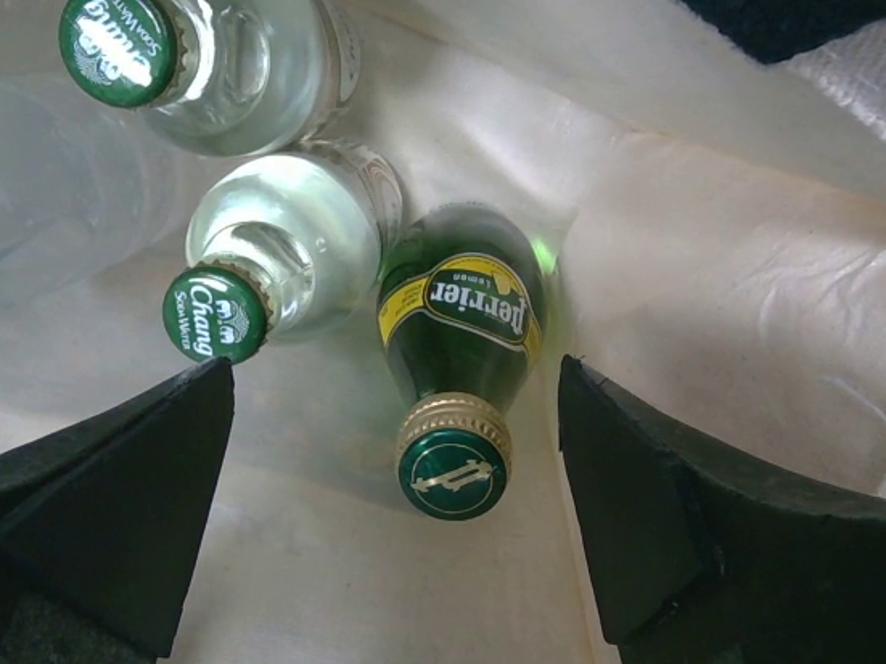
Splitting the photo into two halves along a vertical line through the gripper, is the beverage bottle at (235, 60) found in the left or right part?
Left.
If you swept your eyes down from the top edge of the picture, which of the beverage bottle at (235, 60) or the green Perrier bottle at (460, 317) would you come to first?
The beverage bottle.
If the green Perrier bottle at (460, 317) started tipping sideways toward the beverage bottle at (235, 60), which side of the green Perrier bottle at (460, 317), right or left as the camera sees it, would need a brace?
Left.
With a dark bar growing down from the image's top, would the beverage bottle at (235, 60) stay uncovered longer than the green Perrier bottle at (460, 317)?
No.
